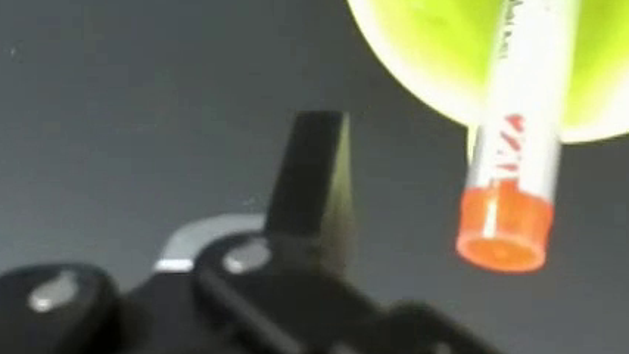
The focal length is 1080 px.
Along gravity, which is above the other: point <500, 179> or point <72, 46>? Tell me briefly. Of point <500, 179> and point <72, 46>, point <500, 179> is higher.
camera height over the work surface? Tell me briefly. The camera is 289 mm above the work surface.
